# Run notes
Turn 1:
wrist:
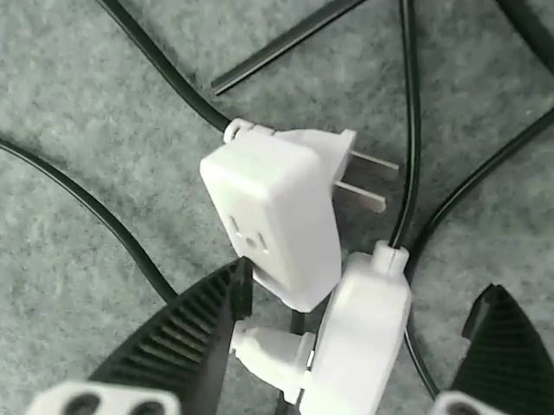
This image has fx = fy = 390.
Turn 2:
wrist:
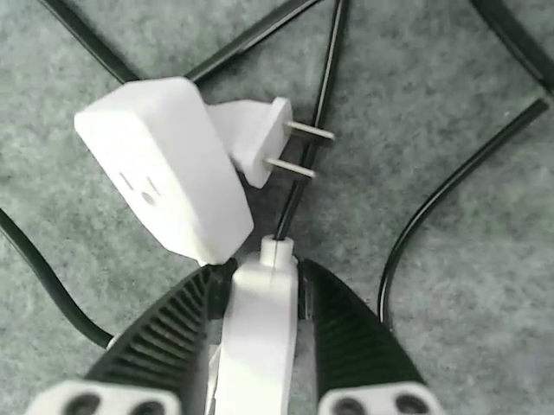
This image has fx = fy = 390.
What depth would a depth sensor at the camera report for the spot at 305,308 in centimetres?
10.9 centimeters
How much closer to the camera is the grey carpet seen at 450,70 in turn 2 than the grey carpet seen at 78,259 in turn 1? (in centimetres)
5.9 centimeters
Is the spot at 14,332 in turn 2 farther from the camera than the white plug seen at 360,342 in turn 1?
yep
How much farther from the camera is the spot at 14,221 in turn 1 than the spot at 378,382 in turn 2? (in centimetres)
7.9 centimeters
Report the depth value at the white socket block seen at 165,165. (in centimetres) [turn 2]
8.7 centimeters
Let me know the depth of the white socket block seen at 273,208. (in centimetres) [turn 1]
8.7 centimeters
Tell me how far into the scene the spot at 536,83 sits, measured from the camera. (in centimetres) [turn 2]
9.5 centimeters
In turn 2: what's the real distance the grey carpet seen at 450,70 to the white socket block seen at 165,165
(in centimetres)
7.2 centimeters
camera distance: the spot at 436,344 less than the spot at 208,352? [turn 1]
nope
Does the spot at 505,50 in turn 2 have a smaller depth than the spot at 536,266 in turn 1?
yep
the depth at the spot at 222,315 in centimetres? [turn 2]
11.0 centimeters
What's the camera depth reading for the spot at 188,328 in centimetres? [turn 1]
9.4 centimeters
